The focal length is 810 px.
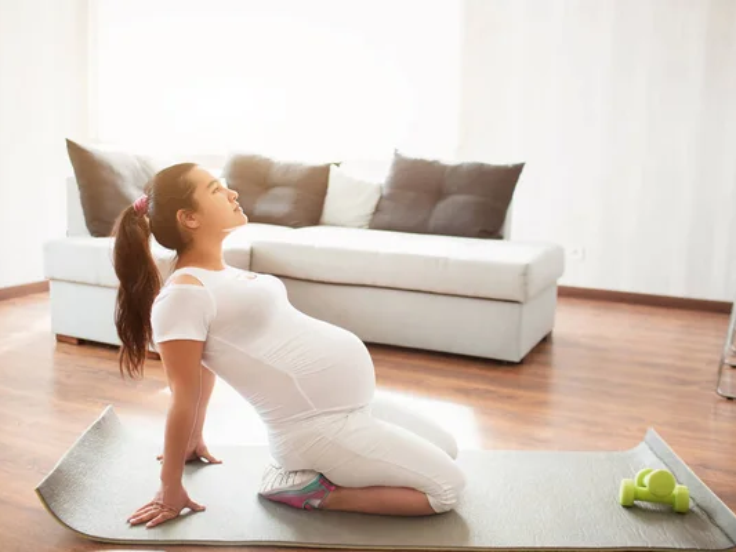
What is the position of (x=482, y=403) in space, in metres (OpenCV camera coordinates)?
(0.40, 0.45, 2.81)

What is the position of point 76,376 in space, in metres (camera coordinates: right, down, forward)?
(-1.09, 0.38, 3.02)

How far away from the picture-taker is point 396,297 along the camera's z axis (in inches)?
136

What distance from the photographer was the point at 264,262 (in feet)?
11.8

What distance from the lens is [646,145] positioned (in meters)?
4.70

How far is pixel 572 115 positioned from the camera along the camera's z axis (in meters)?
4.86

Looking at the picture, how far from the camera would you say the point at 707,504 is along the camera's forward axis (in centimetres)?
193

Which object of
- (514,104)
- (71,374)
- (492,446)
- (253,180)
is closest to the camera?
(492,446)

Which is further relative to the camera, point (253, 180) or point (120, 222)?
point (253, 180)

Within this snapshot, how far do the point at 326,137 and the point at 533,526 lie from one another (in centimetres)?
374

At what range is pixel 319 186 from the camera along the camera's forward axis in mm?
4199

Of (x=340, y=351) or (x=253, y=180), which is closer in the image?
(x=340, y=351)

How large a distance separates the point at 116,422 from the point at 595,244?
333 centimetres

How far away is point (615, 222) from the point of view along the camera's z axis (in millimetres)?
4819

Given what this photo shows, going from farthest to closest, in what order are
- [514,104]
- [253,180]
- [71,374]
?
[514,104] > [253,180] > [71,374]

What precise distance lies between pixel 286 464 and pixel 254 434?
23.9 inches

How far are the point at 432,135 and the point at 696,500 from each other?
3.41 m

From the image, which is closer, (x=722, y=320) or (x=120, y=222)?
(x=120, y=222)

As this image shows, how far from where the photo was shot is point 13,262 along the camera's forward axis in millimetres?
4533

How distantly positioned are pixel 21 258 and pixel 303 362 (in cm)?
334

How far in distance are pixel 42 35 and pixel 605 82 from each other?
3.33 meters

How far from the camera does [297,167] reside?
13.8 feet

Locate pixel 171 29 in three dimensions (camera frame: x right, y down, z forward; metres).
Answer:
(-1.32, -1.66, 5.43)
